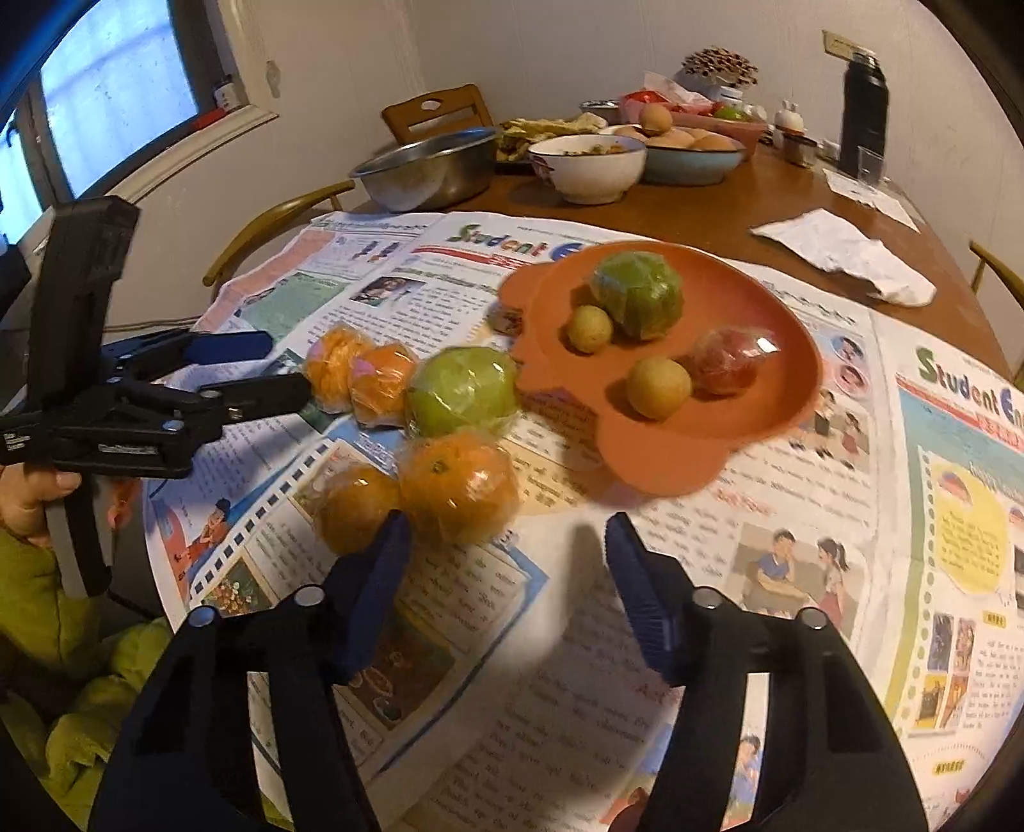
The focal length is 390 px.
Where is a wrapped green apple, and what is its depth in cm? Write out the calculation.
Pixel: (461, 391)
Edges: (406, 392), (515, 391)
Size in pixels = √((515 − 406)² + (392 − 391)²) = 109 px
Actual size ≈ 4.4 cm
Distance = focal length × actual size / size in pixels = 390 × 4.4 / 109 = 15.7 cm
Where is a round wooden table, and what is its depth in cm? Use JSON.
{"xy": [704, 212], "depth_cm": 29.9}
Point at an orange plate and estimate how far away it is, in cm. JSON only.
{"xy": [756, 423], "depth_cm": 14.2}
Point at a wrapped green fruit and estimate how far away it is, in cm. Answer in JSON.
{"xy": [637, 293], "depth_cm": 16.7}
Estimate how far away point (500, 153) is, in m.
0.48
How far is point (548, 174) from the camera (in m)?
0.31
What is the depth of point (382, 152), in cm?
104.0
